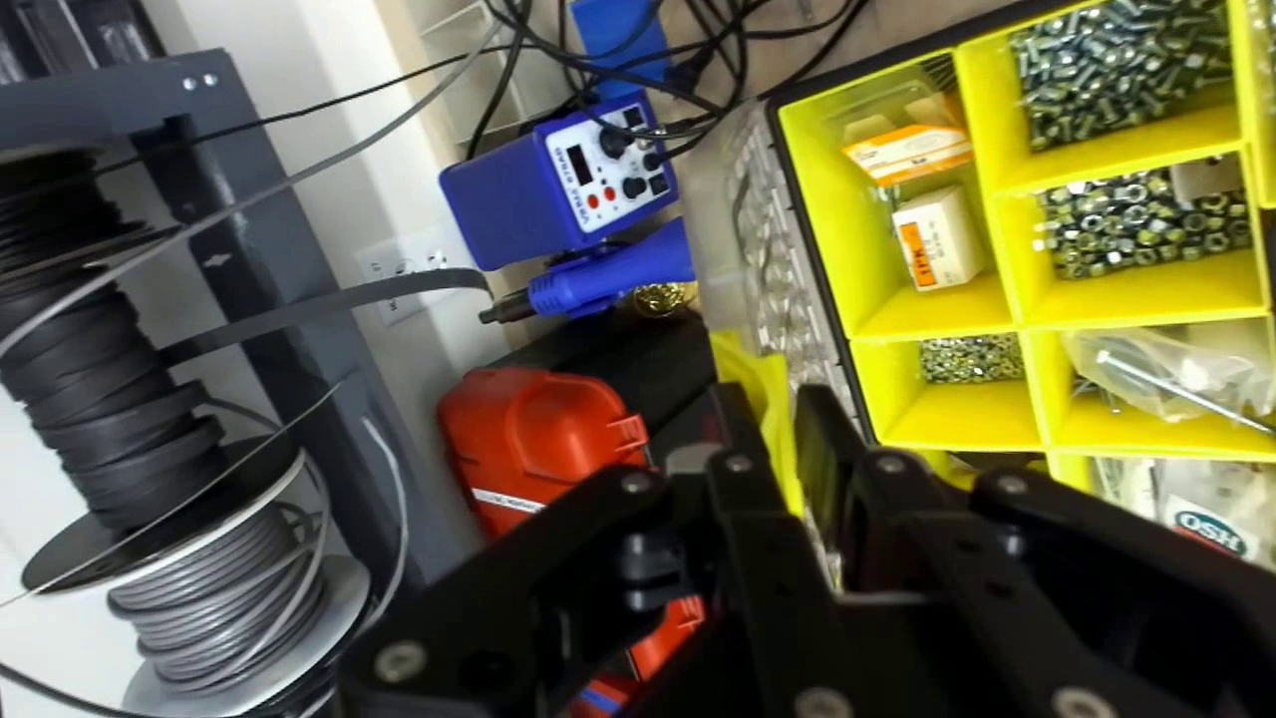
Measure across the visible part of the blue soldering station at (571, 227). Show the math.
Actual size: about 16.0 cm
Endpoints: (540, 125), (597, 310)
Apparent size = sqrt((597 - 540)^2 + (310 - 125)^2) = 194 px
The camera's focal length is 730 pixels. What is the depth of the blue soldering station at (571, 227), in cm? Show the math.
Depth = focal length * actual size / apparent size = 730 * 16.0 / 194 = 60.2 cm
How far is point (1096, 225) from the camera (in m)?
0.436
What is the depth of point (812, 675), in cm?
7.3
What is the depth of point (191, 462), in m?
0.512
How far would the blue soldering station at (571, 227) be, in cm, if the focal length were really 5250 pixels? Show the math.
Depth = focal length * actual size / apparent size = 5250 * 16.0 / 194 = 433.0 cm
